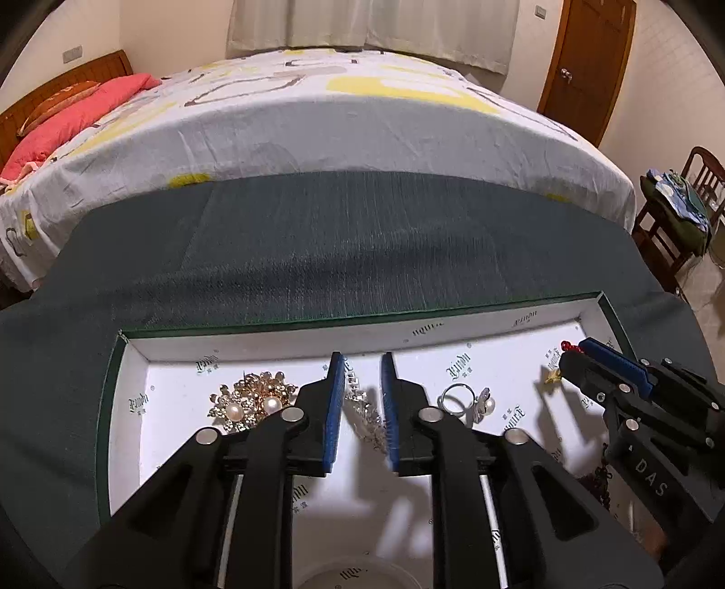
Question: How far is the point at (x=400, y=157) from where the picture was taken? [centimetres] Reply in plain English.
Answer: Relative to the camera, the point at (x=400, y=157) sits at a depth of 32.6 cm.

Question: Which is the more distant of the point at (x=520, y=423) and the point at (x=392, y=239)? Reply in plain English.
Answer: Given the point at (x=520, y=423) and the point at (x=392, y=239), the farther one from the lens is the point at (x=392, y=239).

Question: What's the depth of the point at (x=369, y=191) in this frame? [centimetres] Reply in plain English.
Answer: The camera is separated from the point at (x=369, y=191) by 29.2 cm.

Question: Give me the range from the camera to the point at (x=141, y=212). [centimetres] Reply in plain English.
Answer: The distance from the camera to the point at (x=141, y=212) is 26.6 cm.

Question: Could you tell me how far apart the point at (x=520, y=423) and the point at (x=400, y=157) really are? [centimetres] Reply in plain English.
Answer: From the point at (x=520, y=423) to the point at (x=400, y=157) it is 31.9 cm.

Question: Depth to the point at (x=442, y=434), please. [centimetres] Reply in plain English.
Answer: Relative to the camera, the point at (x=442, y=434) sits at a depth of 6.8 cm.

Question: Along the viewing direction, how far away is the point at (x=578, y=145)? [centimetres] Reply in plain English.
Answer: The point at (x=578, y=145) lies at roughly 33.5 cm from the camera.

